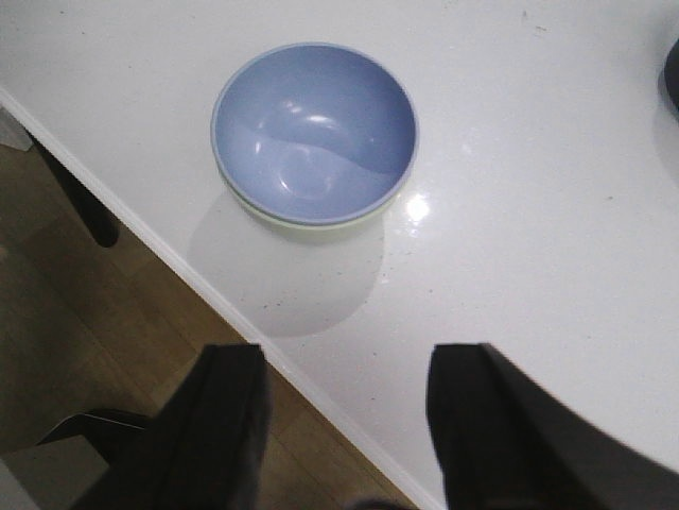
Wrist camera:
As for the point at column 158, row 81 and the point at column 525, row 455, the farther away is the point at column 158, row 81.
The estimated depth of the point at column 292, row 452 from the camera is 102.5 centimetres.
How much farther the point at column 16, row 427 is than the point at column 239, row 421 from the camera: 95.2 centimetres.
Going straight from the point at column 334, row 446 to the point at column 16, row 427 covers 62.8 centimetres.
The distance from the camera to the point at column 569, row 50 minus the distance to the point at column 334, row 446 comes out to -54.0 centimetres.
